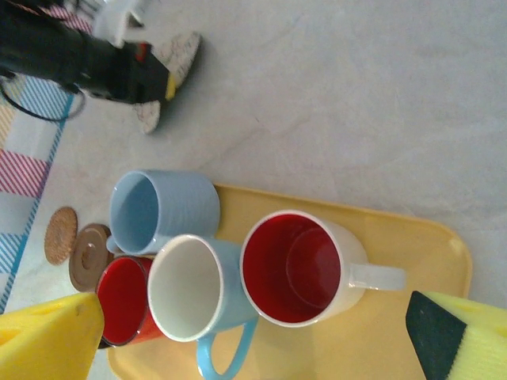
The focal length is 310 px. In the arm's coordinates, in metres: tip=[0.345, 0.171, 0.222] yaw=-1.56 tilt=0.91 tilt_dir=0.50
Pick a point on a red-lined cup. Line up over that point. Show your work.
Red-lined cup: at (297, 269)
Going straight down, the gripper lands at: (380, 295)
Gap right in the picture ≈ -0.072 m
Gap up in the picture ≈ 0.024 m
Picture right, in the arm's axes = (cos(yaw), sin(yaw)) = (cos(-1.56), sin(-1.56)) = (0.011, -1.000)
Picture up, in the arm's axes = (-sin(yaw), cos(yaw)) = (1.000, 0.011)
Move = gap right · picture right + gap up · picture up = -0.072 · (0.011, -1.000) + 0.024 · (1.000, 0.011) = (0.023, 0.072) m
Target = tip + move = (0.345, 0.171) + (0.023, 0.072) = (0.368, 0.243) m
Length of the move = √(0.023² + 0.072²) = 0.076 m
Lined up already (within 0.02 m)? 0.076 ≥ 0.02, so no
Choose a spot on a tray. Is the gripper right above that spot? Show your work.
Tray: at (428, 238)
Going straight down, the gripper lands at: (380, 295)
Gap right in the picture ≈ 0.042 m
Gap up in the picture ≈ 0.044 m
Picture right, in the arm's axes = (cos(yaw), sin(yaw)) = (cos(-1.56), sin(-1.56)) = (0.011, -1.000)
Picture up, in the arm's axes = (-sin(yaw), cos(yaw)) = (1.000, 0.011)
Move = gap right · picture right + gap up · picture up = 0.042 · (0.011, -1.000) + 0.044 · (1.000, 0.011) = (0.044, -0.042) m
Target = tip + move = (0.345, 0.171) + (0.044, -0.042) = (0.389, 0.129) m
Length of the move = √(0.044² + (-0.042)²) = 0.061 m
Lined up (within 0.02 m)? 0.061 ≥ 0.02, so no
